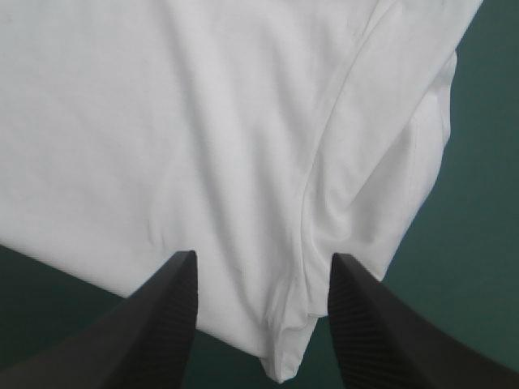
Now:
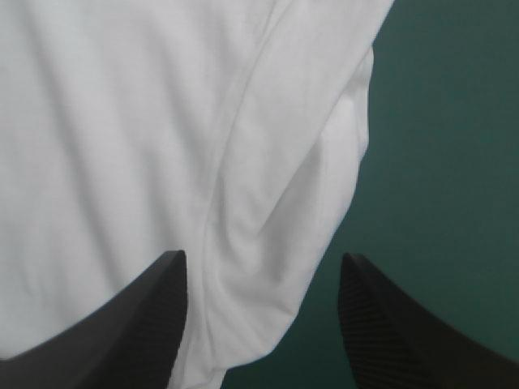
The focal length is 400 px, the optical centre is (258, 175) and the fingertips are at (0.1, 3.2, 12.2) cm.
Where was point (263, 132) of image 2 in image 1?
[360, 115]
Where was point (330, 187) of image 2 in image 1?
[418, 165]
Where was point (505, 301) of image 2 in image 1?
out of view
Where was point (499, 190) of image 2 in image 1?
out of view
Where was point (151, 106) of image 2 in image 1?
[262, 94]
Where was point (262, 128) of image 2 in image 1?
[358, 112]
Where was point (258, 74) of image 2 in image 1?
[356, 68]
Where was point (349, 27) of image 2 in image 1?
[437, 33]
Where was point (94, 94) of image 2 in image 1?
[216, 83]
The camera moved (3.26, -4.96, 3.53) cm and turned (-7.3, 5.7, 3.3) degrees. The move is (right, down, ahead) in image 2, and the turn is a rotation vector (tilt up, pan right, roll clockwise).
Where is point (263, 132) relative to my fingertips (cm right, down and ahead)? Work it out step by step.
Match in image 1: (360, 115)
Lens distortion: small
Corrected for the turn = (360, 115) rotated by (7.3, -5.7, -3.3) degrees = (316, 59)
Parallax in y = 59 - 132 = -73 px
Pixels from centre = 59 - 175 = -116 px
Depth = (focal length · move down - pixels from centre · move ahead) / parallax = (400 · (-4.96) - (-116) · 3.53) / (-73) = (-1984 - (-409.48)) / (-73) = -1574.52 / (-73) = 21.6 cm
Right of the camera = (x - centre x) · depth / focal length = (263 - 258) · 21.6 / 400 = 0.3 cm
Down from the camera = (y - centre y) · depth / focal length = (132 - 175) · 21.6 / 400 = -2.3 cm
Offset = (right, down, depth) - fingertips = (0.3, -2.3, 21.6) - (0.1, 3.2, 12.2) = (0.2, -5.5, 9.4) cm
Between the fingers? no
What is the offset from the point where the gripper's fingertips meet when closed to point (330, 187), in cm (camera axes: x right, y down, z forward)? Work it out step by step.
Match in image 1: (418, 165)
Lens distortion: small
Corrected for the turn = (418, 165) rotated by (7.3, -5.7, -3.3) degrees = (373, 107)
Parallax in y = 107 - 187 = -80 px
Pixels from centre = 107 - 175 = -68 px
Depth = (focal length · move down - pixels from centre · move ahead) / parallax = (400 · (-4.96) - (-68) · 3.53) / (-80) = (-1984 - (-240.04)) / (-80) = -1743.96 / (-80) = 21.8 cm
Right of the camera = (x - centre x) · depth / focal length = (330 - 258) · 21.8 / 400 = 3.9 cm
Down from the camera = (y - centre y) · depth / focal length = (187 - 175) · 21.8 / 400 = 0.7 cm
Offset = (right, down, depth) - fingertips = (3.9, 0.7, 21.8) - (0.1, 3.2, 12.2) = (3.8, -2.5, 9.6) cm
Between the fingers? no
